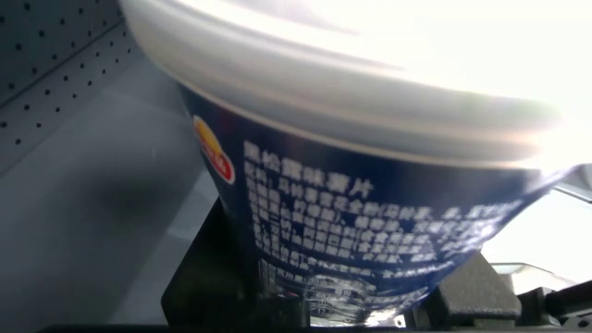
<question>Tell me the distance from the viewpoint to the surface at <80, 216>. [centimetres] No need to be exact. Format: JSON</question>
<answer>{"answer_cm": 28}</answer>
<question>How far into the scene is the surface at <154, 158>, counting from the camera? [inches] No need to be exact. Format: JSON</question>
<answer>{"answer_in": 13}</answer>
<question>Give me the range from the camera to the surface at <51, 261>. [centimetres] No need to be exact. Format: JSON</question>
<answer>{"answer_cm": 25}</answer>
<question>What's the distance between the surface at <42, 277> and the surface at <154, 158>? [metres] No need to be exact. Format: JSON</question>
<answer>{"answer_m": 0.14}</answer>
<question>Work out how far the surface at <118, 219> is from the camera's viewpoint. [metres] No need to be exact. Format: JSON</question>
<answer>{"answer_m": 0.28}</answer>
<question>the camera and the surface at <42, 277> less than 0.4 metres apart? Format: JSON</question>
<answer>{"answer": true}</answer>
